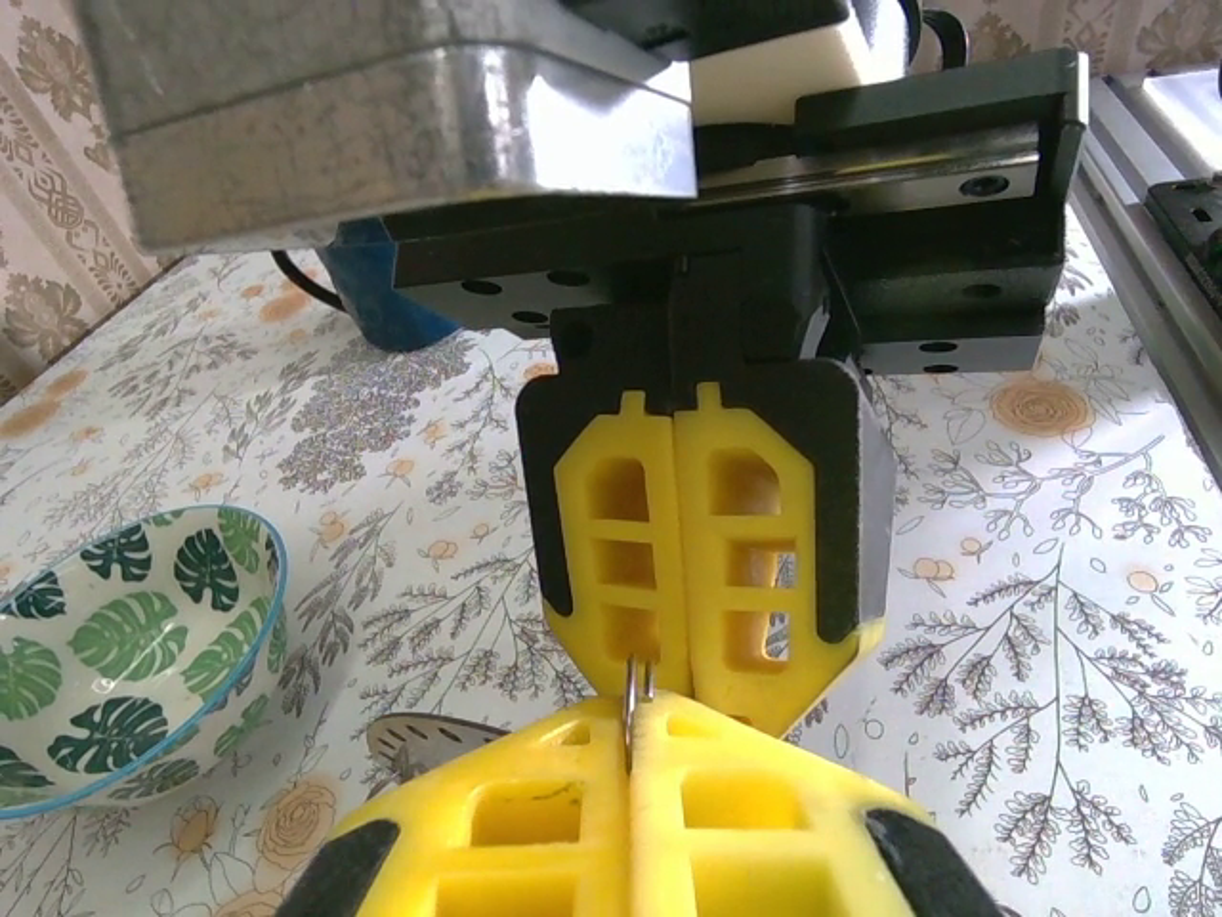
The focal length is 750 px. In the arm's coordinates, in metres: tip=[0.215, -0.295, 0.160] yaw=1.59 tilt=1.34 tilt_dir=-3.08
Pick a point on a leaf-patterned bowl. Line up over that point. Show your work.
Leaf-patterned bowl: pixel (146, 644)
Where the gripper would land: (631, 732)
Gap right in the picture ~ -0.224 m
Gap up in the picture ~ 0.133 m
Picture right, in the arm's axes = (cos(yaw), sin(yaw)) = (cos(1.59), sin(1.59)) = (-0.019, 1.000)
Picture up, in the arm's axes = (-sin(yaw), cos(yaw)) = (-1.000, -0.019)
Move = gap right * picture right + gap up * picture up = -0.224 * (-0.019, 1.000) + 0.133 * (-1.000, -0.019) = (-0.129, -0.227) m
Target = tip + move = (0.215, -0.295) + (-0.129, -0.227) = (0.086, -0.522) m
Length of the move = sqrt((-0.129)**2 + (-0.227)**2) = 0.261 m
Already lined up (within 0.02 m)? 0.261 >= 0.02, so no
